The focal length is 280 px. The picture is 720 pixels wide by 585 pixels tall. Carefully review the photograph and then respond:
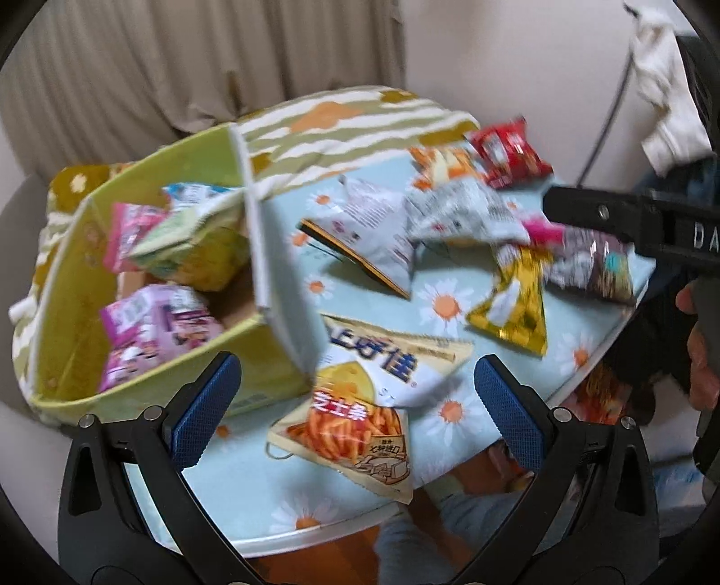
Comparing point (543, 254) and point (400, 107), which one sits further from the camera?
point (400, 107)

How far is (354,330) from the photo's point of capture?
0.178 metres

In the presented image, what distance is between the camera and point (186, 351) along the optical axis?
0.171 metres

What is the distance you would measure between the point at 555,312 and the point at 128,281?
52.2 centimetres

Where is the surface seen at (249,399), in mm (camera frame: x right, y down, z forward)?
(-80, 91, 179)

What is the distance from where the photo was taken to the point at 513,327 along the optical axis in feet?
0.675

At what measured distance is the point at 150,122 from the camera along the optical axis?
0.895 metres

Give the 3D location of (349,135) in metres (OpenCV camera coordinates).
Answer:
(-0.030, -0.462, 0.825)

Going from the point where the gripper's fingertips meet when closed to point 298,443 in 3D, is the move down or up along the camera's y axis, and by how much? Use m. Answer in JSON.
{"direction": "down", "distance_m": 0.080}

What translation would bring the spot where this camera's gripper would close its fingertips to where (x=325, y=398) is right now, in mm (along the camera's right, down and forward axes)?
(-19, 37, 20)

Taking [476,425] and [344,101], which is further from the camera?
[344,101]

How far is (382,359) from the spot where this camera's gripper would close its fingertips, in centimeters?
3.2

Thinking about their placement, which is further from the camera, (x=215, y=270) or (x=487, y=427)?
(x=215, y=270)

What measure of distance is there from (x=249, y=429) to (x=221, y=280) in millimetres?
134

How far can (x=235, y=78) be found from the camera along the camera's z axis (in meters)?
0.902

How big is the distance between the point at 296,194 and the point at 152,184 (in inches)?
8.31

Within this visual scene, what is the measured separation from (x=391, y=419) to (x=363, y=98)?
119.5 centimetres

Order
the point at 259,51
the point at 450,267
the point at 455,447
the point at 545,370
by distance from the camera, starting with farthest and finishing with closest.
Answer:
1. the point at 259,51
2. the point at 450,267
3. the point at 545,370
4. the point at 455,447

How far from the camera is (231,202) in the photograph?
0.636 ft

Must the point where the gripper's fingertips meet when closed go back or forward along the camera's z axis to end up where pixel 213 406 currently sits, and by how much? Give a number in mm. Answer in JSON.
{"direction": "back", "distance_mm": 52}

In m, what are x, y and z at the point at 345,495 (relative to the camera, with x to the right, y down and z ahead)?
(-0.010, 0.162, 0.157)

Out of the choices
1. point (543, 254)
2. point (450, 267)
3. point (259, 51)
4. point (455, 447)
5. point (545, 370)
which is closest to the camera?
point (455, 447)

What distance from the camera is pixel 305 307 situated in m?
0.258

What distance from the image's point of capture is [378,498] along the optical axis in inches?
6.10

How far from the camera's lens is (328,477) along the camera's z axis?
0.166 metres

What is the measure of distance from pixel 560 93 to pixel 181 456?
106.2 centimetres

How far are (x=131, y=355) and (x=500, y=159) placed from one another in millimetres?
449
